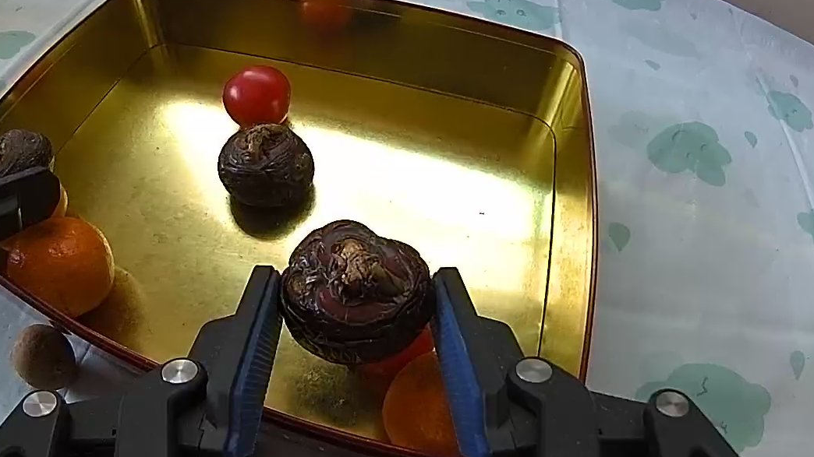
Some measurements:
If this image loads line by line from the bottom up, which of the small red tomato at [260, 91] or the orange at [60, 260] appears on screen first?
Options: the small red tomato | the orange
the orange

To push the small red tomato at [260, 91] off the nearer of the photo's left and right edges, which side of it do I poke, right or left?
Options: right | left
right

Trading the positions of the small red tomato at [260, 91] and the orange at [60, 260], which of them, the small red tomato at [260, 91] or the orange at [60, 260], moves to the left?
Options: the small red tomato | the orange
the small red tomato

